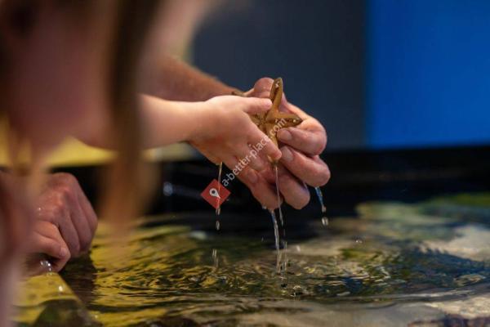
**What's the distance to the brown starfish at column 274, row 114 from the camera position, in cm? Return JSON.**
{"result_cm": 83.5}

